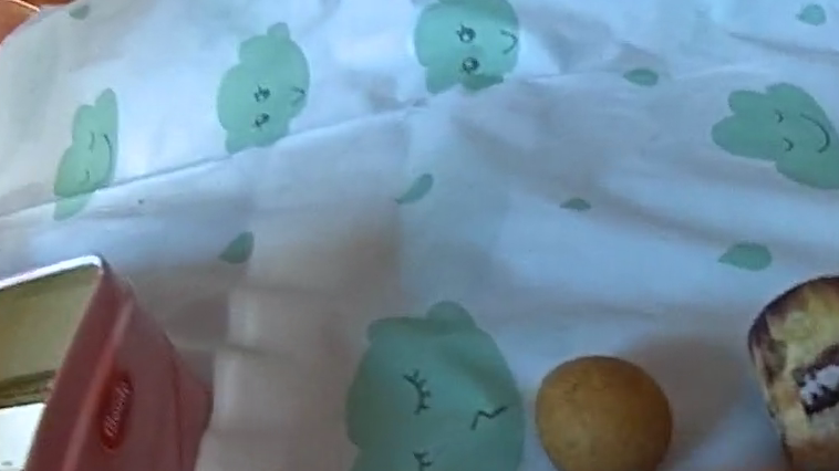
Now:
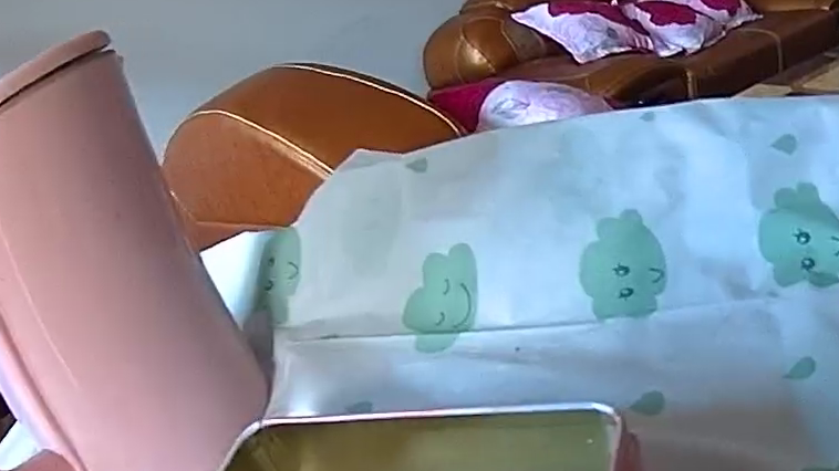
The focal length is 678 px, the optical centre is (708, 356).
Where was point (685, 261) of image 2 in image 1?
[330, 75]
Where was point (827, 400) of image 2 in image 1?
[434, 227]
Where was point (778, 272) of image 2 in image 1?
[431, 77]
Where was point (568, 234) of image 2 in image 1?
[209, 61]
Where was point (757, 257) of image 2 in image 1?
[411, 61]
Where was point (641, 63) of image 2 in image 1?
out of view
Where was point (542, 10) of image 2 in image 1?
out of view
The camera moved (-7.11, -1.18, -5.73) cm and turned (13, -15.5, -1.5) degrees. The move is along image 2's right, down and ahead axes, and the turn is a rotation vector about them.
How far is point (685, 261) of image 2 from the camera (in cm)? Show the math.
In image 1: (330, 75)
Lens distortion: too large to triangulate
Depth by eye ≈ 33.7 cm
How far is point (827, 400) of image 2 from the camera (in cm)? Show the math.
In image 1: (434, 227)
Lens distortion: too large to triangulate
Depth by eye ≈ 25.3 cm
